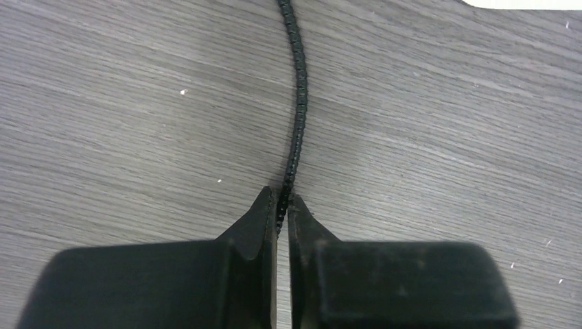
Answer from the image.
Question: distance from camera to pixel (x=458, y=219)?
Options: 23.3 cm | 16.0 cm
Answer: 16.0 cm

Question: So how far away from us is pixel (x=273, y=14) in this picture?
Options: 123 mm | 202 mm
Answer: 123 mm

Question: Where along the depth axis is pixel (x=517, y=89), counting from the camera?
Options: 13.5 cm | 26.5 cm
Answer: 13.5 cm

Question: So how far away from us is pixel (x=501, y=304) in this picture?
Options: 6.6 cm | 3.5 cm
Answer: 3.5 cm

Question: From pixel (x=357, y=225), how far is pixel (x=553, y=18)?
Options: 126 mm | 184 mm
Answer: 126 mm

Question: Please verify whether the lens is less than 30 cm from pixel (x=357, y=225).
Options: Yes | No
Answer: Yes

